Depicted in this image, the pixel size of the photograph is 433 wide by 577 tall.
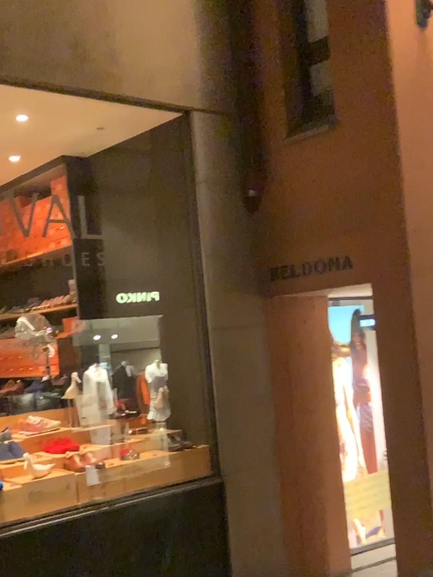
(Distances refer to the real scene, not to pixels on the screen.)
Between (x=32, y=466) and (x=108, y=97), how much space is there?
7.55 ft

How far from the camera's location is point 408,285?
15.7ft

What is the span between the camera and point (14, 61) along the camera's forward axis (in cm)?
445

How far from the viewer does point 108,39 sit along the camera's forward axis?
490 centimetres

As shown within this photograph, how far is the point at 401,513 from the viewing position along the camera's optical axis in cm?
475

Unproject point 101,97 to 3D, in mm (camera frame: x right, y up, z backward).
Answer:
(-710, 1174, -4783)

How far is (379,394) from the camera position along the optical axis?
4.84m

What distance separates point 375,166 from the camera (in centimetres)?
486

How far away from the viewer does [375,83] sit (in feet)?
16.2

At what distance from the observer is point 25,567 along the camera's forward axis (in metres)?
4.22

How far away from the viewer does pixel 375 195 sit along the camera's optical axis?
4.85 metres

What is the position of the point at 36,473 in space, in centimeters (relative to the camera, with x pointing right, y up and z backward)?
(-106, -109, -447)

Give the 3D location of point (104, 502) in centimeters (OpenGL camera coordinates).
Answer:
(-68, -130, -461)
